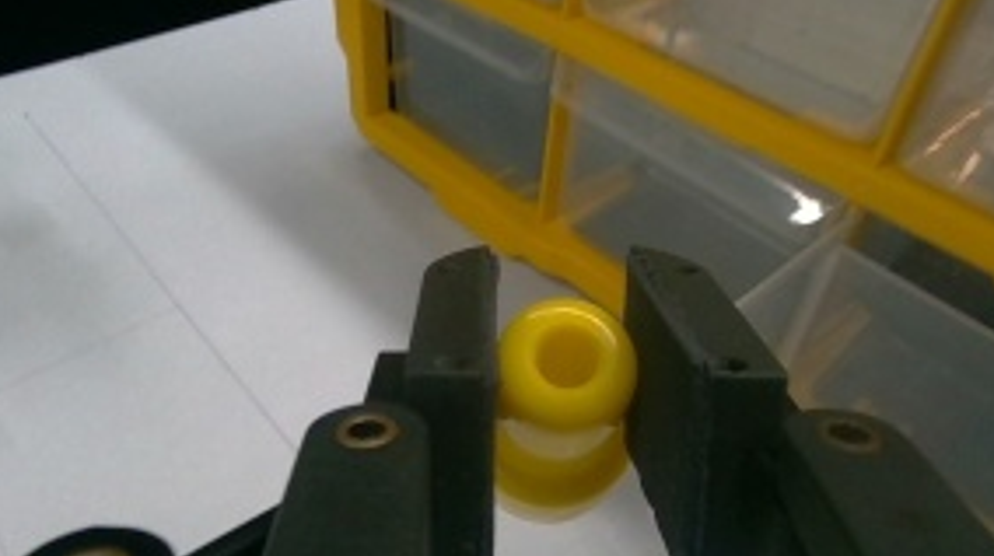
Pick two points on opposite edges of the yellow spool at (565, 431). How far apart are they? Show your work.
Actual size ≈ 2.8 cm
Edges: (562, 516), (571, 303)
Size in pixels = √((571 - 562)² + (516 - 303)²) = 213 px
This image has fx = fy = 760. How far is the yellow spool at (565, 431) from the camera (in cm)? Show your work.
Distance = focal length · actual size / size in pixels = 760 · 2.8 / 213 = 10.0 cm
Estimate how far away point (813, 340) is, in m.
0.237
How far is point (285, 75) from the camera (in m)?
0.476
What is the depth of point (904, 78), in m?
0.199
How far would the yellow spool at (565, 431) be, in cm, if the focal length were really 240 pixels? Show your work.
Distance = focal length · actual size / size in pixels = 240 · 2.8 / 213 = 3.2 cm
